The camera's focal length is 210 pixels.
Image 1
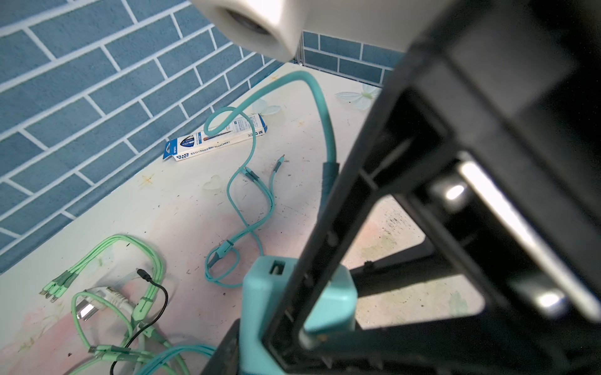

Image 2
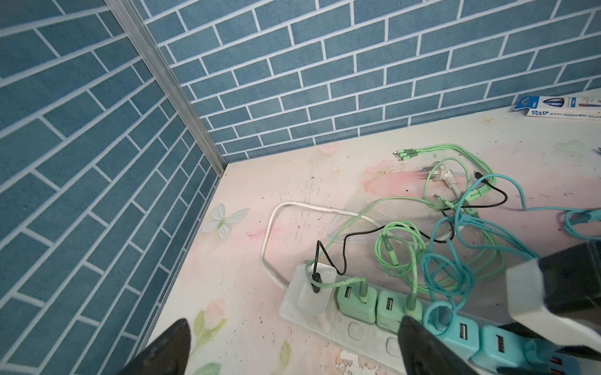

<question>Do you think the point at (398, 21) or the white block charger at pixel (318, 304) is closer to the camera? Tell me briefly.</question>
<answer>Looks like the white block charger at pixel (318, 304).</answer>
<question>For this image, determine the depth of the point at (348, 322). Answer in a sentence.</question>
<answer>It's 23.9 cm away.</answer>
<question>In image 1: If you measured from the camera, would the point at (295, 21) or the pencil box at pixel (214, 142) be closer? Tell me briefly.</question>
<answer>The point at (295, 21), it seems.</answer>
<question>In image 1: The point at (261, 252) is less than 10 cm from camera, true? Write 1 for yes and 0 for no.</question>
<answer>0</answer>
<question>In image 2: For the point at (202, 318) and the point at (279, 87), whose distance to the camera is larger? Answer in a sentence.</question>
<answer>The farther one is the point at (279, 87).</answer>
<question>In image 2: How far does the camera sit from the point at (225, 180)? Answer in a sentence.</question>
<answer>It's roughly 59.7 cm from the lens.</answer>
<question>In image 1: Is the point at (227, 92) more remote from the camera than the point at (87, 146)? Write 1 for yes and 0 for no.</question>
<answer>1</answer>
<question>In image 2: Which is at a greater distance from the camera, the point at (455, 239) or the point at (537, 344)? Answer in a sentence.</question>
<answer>The more distant is the point at (455, 239).</answer>
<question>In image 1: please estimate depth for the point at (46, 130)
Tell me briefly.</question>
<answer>Roughly 31.5 cm.</answer>
